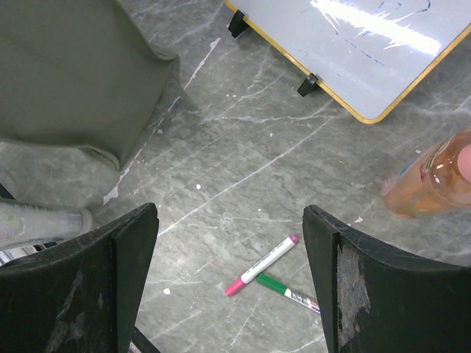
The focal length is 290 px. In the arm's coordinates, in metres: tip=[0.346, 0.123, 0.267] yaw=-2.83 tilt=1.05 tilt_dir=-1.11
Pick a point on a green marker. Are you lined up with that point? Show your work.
Green marker: at (263, 279)
Going straight down, the gripper lands at: (285, 214)
Gap right in the image: about -0.029 m
Gap up in the image: about -0.085 m
Image right, in the arm's axes = (cos(yaw), sin(yaw)) = (cos(-2.83), sin(-2.83)) = (-0.952, -0.307)
Image up, in the arm's axes = (-sin(yaw), cos(yaw)) = (0.307, -0.952)
Move = gap right * image right + gap up * image up = -0.029 * (-0.952, -0.307) + (-0.085) * (0.307, -0.952) = (0.002, 0.090) m
Goal = tip + move = (0.346, 0.123) + (0.002, 0.090) = (0.348, 0.213) m
Length of the move = sqrt(0.002^2 + 0.090^2) = 0.090 m
Lined up (within 0.02 m)? 0.090 >= 0.02, so no
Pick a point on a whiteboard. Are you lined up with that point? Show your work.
Whiteboard: at (370, 49)
Going straight down, the gripper lands at: (285, 214)
Gap right in the image: about 0.110 m
Gap up in the image: about 0.191 m
Image right, in the arm's axes = (cos(yaw), sin(yaw)) = (cos(-2.83), sin(-2.83)) = (-0.952, -0.307)
Image up, in the arm's axes = (-sin(yaw), cos(yaw)) = (0.307, -0.952)
Move = gap right * image right + gap up * image up = 0.110 * (-0.952, -0.307) + 0.191 * (0.307, -0.952) = (-0.046, -0.216) m
Goal = tip + move = (0.346, 0.123) + (-0.046, -0.216) = (0.300, -0.093) m
Length of the move = sqrt((-0.046)^2 + (-0.216)^2) = 0.221 m
Lined up (within 0.02 m)? 0.221 >= 0.02, so no
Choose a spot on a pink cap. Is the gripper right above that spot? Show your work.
Pink cap: at (238, 284)
Going straight down, the gripper lands at: (285, 214)
Gap right in the image: about -0.064 m
Gap up in the image: about -0.094 m
Image right, in the arm's axes = (cos(yaw), sin(yaw)) = (cos(-2.83), sin(-2.83)) = (-0.952, -0.307)
Image up, in the arm's axes = (-sin(yaw), cos(yaw)) = (0.307, -0.952)
Move = gap right * image right + gap up * image up = -0.064 * (-0.952, -0.307) + (-0.094) * (0.307, -0.952) = (0.032, 0.109) m
Goal = tip + move = (0.346, 0.123) + (0.032, 0.109) = (0.378, 0.232) m
Length of the move = sqrt(0.032^2 + 0.109^2) = 0.114 m
Lined up (within 0.02 m)? 0.114 >= 0.02, so no
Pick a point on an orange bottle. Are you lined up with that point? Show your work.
Orange bottle: at (432, 184)
Going straight down, the gripper lands at: (285, 214)
Gap right in the image: about 0.129 m
Gap up in the image: about 0.021 m
Image right, in the arm's axes = (cos(yaw), sin(yaw)) = (cos(-2.83), sin(-2.83)) = (-0.952, -0.307)
Image up, in the arm's axes = (-sin(yaw), cos(yaw)) = (0.307, -0.952)
Move = gap right * image right + gap up * image up = 0.129 * (-0.952, -0.307) + 0.021 * (0.307, -0.952) = (-0.116, -0.060) m
Goal = tip + move = (0.346, 0.123) + (-0.116, -0.060) = (0.230, 0.063) m
Length of the move = sqrt((-0.116)^2 + (-0.060)^2) = 0.131 m
Lined up (within 0.02 m)? 0.131 >= 0.02, so no
